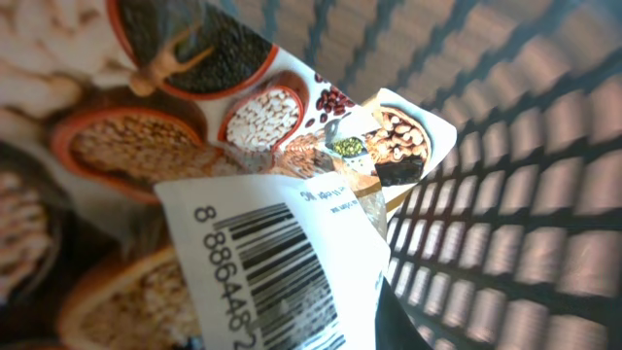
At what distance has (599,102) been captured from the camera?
0.142m

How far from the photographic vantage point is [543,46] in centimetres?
15.5

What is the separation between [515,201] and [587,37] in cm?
8.4

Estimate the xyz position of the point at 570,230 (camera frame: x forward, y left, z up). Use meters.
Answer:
(0.140, -0.116, -0.025)

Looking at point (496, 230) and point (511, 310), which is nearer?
point (511, 310)

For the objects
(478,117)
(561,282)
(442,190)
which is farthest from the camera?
(442,190)

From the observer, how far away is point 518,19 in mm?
152

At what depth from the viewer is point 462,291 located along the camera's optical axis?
18.9 centimetres

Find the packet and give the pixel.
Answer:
(194,146)

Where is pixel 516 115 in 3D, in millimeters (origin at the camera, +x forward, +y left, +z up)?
(182, -119, 36)

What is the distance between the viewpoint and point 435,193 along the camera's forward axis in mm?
250

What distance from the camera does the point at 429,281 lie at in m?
0.221

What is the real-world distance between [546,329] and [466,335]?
0.048 meters

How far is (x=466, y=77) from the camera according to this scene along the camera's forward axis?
0.640 ft

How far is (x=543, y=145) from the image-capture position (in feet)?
0.546

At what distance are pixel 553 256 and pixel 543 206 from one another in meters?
0.026

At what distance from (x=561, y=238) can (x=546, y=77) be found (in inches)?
3.24

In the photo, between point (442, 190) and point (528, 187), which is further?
point (442, 190)
